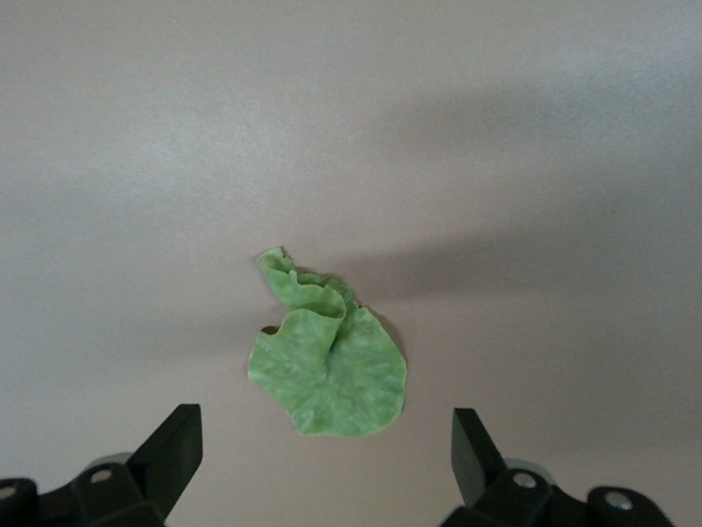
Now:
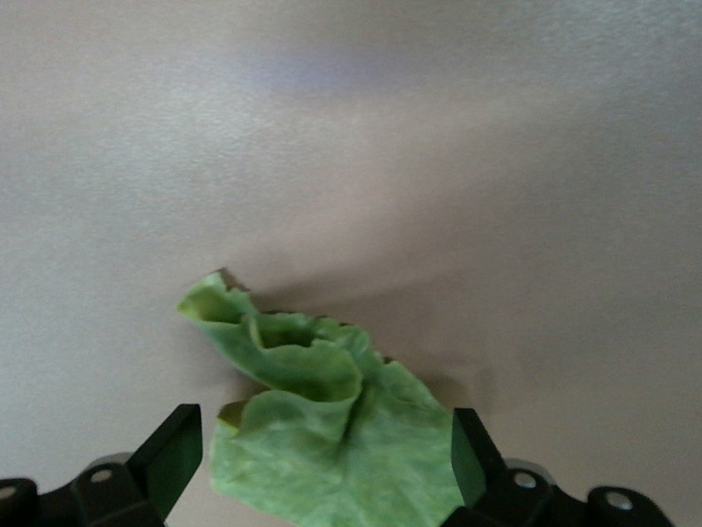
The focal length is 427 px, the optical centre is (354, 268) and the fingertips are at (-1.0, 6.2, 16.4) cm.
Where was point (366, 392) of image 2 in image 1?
[347, 322]
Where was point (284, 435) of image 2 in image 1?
[300, 337]
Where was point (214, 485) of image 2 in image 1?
[250, 375]
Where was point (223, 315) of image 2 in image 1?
[279, 268]
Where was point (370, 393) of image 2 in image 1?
[349, 322]
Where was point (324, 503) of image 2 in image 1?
[312, 396]
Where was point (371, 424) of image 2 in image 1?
[347, 342]
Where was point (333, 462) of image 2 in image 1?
[322, 364]
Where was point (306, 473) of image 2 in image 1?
[305, 371]
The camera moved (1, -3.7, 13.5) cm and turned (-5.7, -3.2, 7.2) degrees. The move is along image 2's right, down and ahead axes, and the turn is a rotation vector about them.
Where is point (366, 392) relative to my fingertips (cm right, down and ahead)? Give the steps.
Same point in image 1: (347, 322)
Lens distortion: small
With the camera's turn undone = (347, 322) rotated by (5.7, 3.2, -7.2) degrees = (375, 278)
Disparity in y = 278 - 392 = -114 px
Pixels from centre = 278 - 268 = 10 px
Depth = (focal length * move down - pixels from centre * move ahead) / disparity = (427 * (-3.7) - 10 * 13.5) / (-114) = (-1579.9 - 135) / (-114) = -1714.9 / (-114) = 15.0 cm
Right of the camera = (x - centre x) * depth / focal length = (366 - 354) * 15.0 / 427 = 0.4 cm
Down from the camera = (y - centre y) * depth / focal length = (392 - 268) * 15.0 / 427 = 4.4 cm
From the fingertips = (right, down, depth) - fingertips = (0.4, 4.4, 15.0) - (-1.0, 6.2, 16.4) = (1.4, -1.8, -1.4) cm
Between the fingers? no
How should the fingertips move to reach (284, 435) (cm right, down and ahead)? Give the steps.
Same point in image 1: (300, 337)
Lens distortion: small
With the camera's turn undone = (300, 337) rotated by (5.7, 3.2, -7.2) degrees = (331, 298)
Disparity in y = 298 - 435 = -137 px
Pixels from centre = 298 - 268 = 30 px
Depth = (focal length * move down - pixels from centre * move ahead) / disparity = (427 * (-3.7) - 30 * 13.5) / (-137) = (-1579.9 - 405) / (-137) = -1984.9 / (-137) = 14.5 cm
Right of the camera = (x - centre x) * depth / focal length = (284 - 354) * 14.5 / 427 = -2.4 cm
Down from the camera = (y - centre y) * depth / focal length = (435 - 268) * 14.5 / 427 = 5.7 cm
From the fingertips = (right, down, depth) - fingertips = (-2.4, 5.7, 14.5) - (-1.0, 6.2, 16.4) = (-1.4, -0.5, -1.9) cm
Between the fingers? yes
